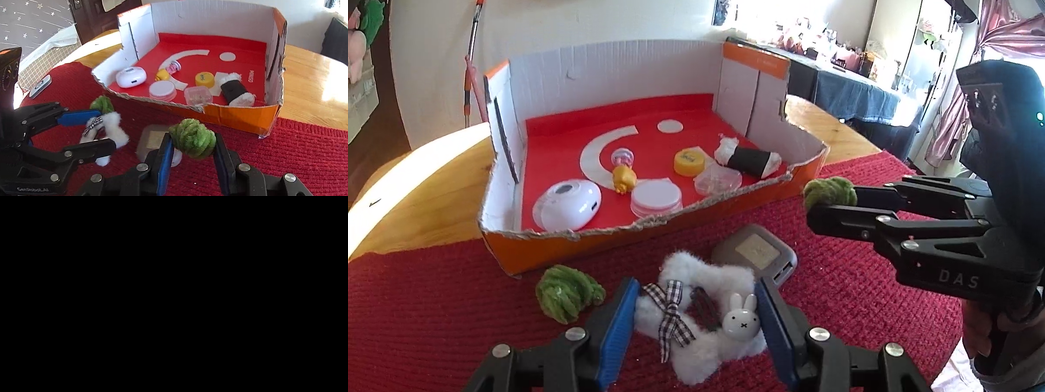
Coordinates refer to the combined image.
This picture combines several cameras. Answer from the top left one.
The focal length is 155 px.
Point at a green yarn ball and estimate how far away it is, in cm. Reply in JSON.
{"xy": [193, 137], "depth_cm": 10.5}
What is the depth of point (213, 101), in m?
0.206
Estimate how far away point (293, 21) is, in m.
0.808
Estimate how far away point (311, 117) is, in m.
0.176
